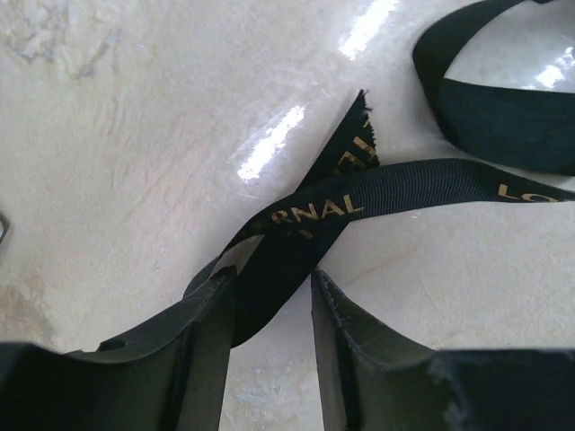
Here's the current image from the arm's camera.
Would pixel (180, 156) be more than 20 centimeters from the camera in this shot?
no
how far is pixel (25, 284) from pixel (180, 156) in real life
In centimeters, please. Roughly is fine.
12
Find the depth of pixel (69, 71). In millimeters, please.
143
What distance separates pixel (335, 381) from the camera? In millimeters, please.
74
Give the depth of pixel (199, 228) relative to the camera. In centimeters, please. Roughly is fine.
16
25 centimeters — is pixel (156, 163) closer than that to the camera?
yes
